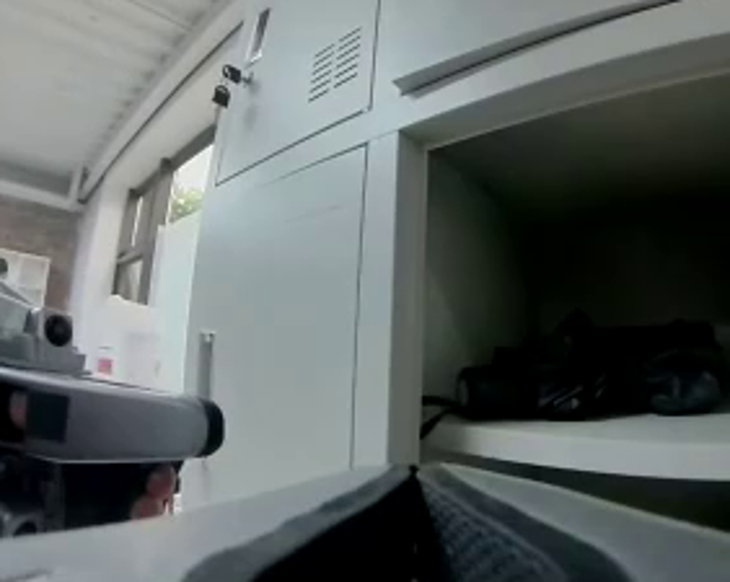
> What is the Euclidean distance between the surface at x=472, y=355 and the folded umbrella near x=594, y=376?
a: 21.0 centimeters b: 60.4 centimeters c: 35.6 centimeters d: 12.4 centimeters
d: 12.4 centimeters
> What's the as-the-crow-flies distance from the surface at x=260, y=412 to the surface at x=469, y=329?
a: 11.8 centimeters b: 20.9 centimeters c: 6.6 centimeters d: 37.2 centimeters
b: 20.9 centimeters
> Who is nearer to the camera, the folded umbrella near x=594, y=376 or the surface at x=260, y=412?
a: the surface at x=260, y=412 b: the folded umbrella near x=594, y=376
b: the folded umbrella near x=594, y=376
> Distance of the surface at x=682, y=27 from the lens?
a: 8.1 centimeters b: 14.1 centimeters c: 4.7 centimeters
b: 14.1 centimeters
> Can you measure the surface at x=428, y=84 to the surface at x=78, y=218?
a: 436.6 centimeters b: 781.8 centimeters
a: 436.6 centimeters
